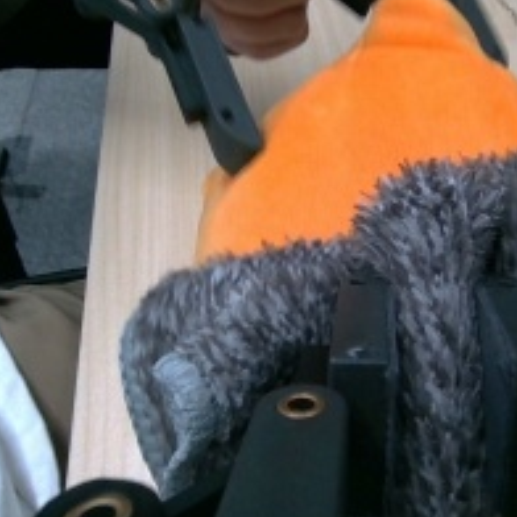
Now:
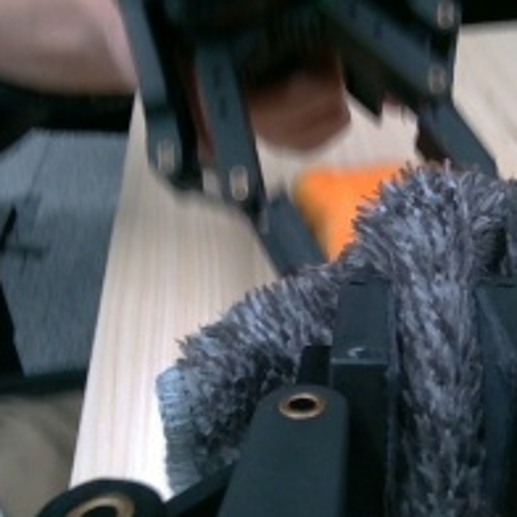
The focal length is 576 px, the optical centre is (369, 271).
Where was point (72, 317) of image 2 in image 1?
[74, 252]
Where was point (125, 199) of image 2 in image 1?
[113, 77]
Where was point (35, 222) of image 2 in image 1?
[28, 162]
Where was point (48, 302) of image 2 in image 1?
[49, 238]
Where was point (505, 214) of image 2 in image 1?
moved
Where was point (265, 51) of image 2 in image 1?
out of view
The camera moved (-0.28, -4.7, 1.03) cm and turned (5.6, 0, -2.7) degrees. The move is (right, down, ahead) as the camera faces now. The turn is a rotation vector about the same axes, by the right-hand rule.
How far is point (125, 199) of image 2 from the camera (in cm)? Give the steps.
Match in image 1: (113, 77)
Lens distortion: small
With the camera's turn undone = (113, 77) rotated by (-5.6, 0, 2.7) degrees = (128, 126)
Parallax in y = 126 - 199 = -73 px
Pixels from centre = 126 - 271 = -145 px
Depth = (focal length * move down - pixels from centre * move ahead) / parallax = (576 * (-4.7) - (-145) * 1.03) / (-73) = (-2707.2 - (-149.35)) / (-73) = -2557.85 / (-73) = 35.0 cm
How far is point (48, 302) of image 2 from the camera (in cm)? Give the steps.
Match in image 1: (49, 238)
Lens distortion: small
With the camera's turn undone = (49, 238) rotated by (-5.6, 0, 2.7) degrees = (50, 279)
Parallax in y = 279 - 302 = -23 px
Pixels from centre = 279 - 271 = 8 px
Depth = (focal length * move down - pixels from centre * move ahead) / parallax = (576 * (-4.7) - 8 * 1.03) / (-23) = (-2707.2 - 8.24) / (-23) = -2715.44 / (-23) = 118.1 cm
